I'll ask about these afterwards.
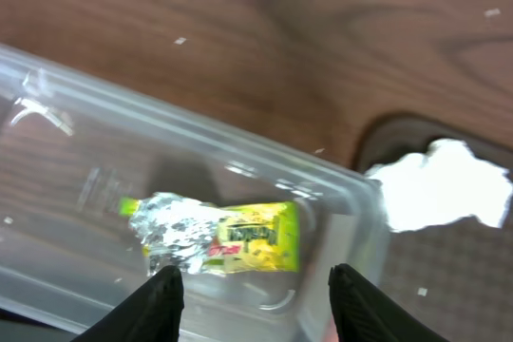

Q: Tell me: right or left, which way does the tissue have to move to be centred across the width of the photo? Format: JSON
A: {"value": "left"}
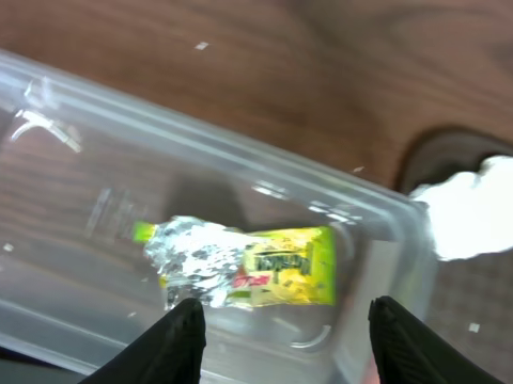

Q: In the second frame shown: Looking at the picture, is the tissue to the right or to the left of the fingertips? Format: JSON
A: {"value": "right"}
